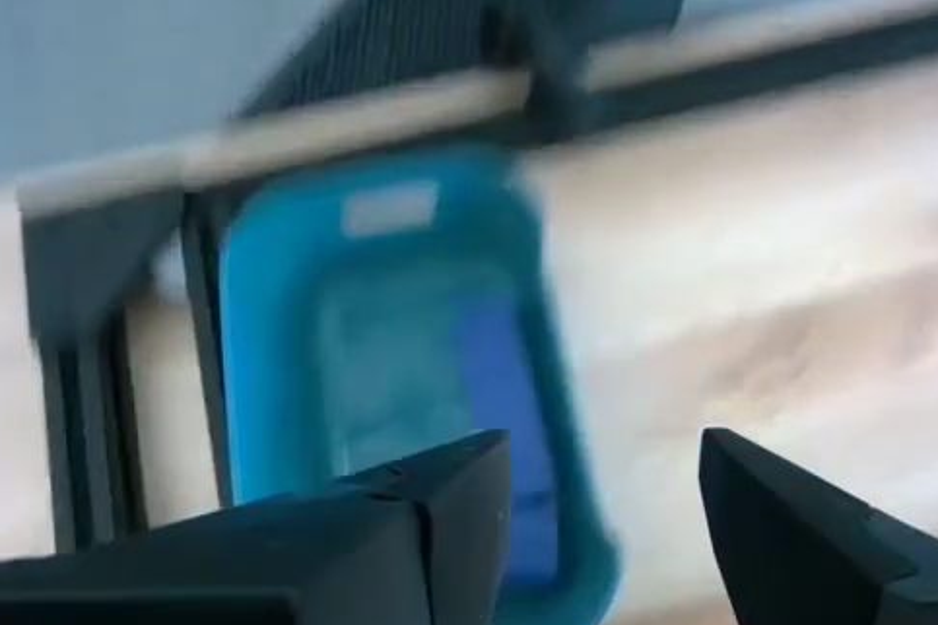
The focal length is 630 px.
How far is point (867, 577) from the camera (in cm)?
5.9
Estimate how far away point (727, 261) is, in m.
0.268
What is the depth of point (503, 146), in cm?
27.5
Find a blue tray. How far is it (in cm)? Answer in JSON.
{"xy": [393, 336], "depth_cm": 24.7}
